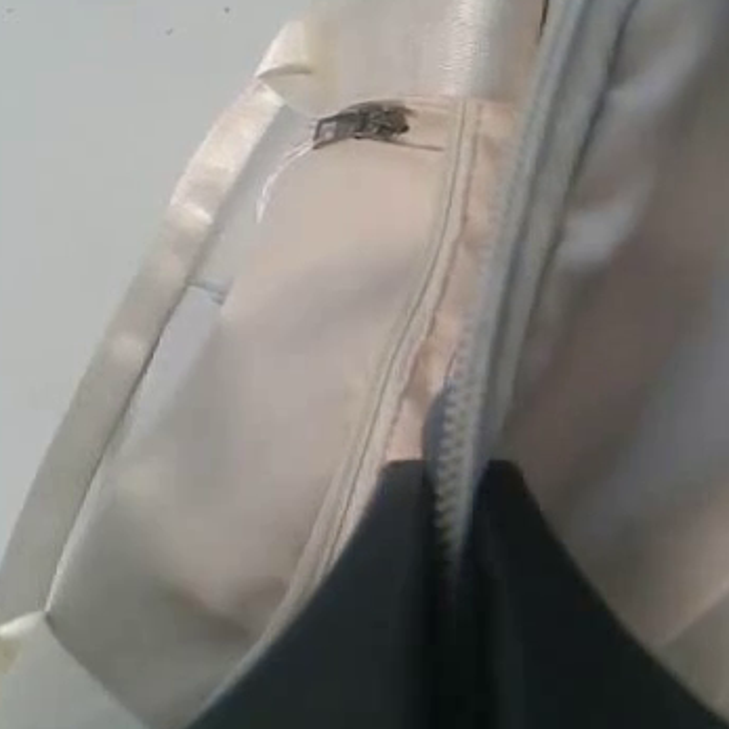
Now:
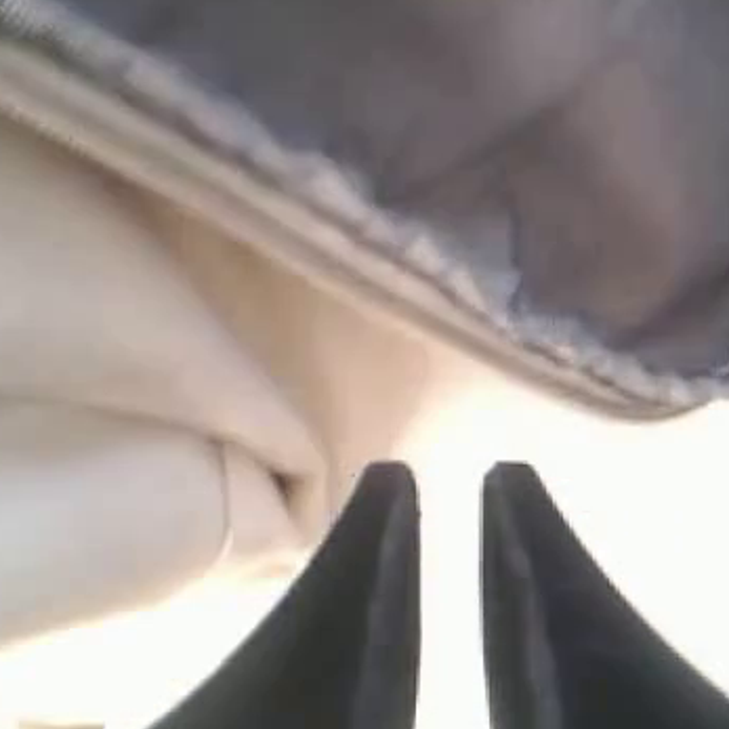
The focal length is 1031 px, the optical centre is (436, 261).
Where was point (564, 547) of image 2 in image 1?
on the gripper
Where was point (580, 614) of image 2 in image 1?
on the gripper
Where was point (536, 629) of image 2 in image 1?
on the gripper
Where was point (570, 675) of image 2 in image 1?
on the gripper
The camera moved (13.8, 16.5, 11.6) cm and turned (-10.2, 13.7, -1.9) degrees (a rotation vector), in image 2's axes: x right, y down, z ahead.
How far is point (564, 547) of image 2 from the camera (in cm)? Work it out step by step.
Same point in image 1: it moves with the camera, so can't triangulate
Depth by eye ≈ 9.7 cm
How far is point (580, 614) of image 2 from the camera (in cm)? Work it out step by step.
Same point in image 1: it moves with the camera, so can't triangulate
Depth by eye ≈ 8.3 cm
